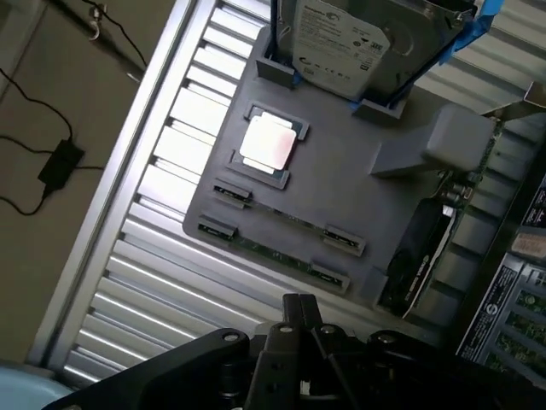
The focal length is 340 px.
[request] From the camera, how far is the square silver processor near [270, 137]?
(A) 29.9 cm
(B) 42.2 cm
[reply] A
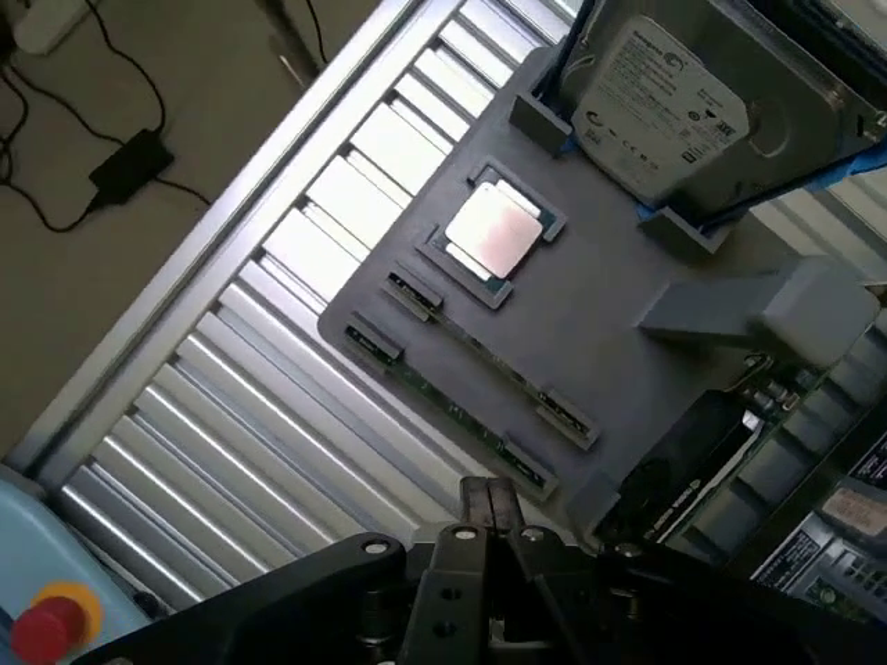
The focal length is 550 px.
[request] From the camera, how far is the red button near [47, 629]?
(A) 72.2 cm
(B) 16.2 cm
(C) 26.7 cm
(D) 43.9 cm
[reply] C
